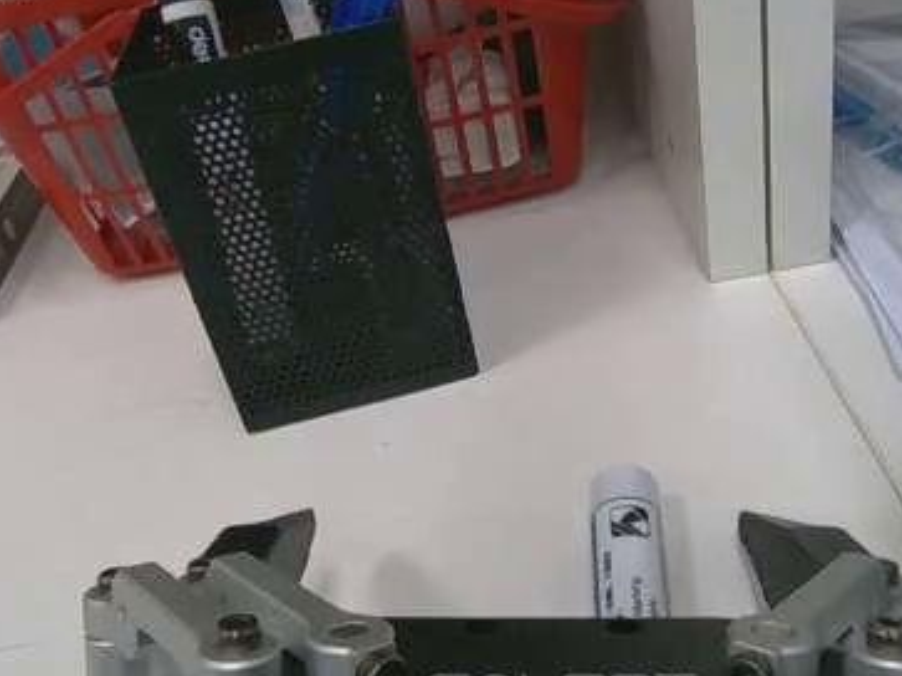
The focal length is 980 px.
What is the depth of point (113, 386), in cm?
32.3
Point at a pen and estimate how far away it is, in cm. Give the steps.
Location: (629, 545)
Edge pixels: (592, 544), (661, 541)
Apparent size = √((661 − 592)² + (544 − 541)²) = 69 px
Real size ≈ 1.5 cm
Depth = focal length × real size / apparent size = 980 × 1.5 / 69 = 21.3 cm
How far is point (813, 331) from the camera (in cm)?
28.1
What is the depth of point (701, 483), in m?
0.241
